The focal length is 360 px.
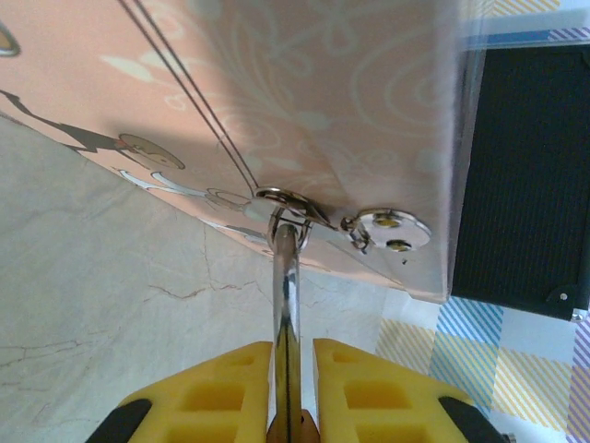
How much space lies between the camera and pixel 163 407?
0.199ft

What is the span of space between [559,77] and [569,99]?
1.09 inches

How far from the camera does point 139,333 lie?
11.6 cm

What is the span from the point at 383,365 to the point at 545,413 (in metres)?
0.573

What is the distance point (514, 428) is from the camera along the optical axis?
49.5 centimetres

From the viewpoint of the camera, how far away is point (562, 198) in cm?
37.8

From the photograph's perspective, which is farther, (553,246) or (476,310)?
(476,310)

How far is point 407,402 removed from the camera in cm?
6.7

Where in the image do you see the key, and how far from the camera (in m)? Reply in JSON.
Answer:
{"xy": [286, 295], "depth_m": 0.074}

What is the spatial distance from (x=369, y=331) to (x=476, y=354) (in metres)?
0.200

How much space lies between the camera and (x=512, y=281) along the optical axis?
15.22 inches

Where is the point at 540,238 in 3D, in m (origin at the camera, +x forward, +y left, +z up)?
(0.381, -0.267, -0.017)

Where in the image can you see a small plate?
(392, 226)

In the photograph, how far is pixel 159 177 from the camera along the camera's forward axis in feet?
0.298

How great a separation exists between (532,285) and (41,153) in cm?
43.8

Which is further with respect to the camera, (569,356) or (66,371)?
(569,356)

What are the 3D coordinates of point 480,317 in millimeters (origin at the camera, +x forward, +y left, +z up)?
(546, -290, -143)

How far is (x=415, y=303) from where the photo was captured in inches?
23.05

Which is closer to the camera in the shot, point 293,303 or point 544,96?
point 293,303
